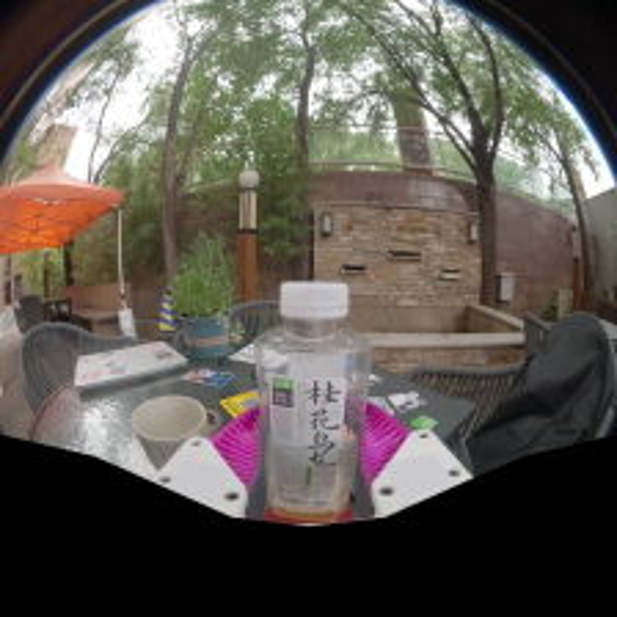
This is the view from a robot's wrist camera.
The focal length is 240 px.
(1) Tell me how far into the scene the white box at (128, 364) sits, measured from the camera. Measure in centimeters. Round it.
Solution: 43 cm
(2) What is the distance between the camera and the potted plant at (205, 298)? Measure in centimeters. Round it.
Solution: 61 cm
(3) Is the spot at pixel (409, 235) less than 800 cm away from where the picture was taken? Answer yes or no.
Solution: yes
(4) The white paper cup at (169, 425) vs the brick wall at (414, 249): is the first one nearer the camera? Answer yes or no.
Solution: yes
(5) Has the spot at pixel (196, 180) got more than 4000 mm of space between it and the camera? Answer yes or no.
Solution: no
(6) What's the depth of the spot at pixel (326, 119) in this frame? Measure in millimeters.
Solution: 2948 mm
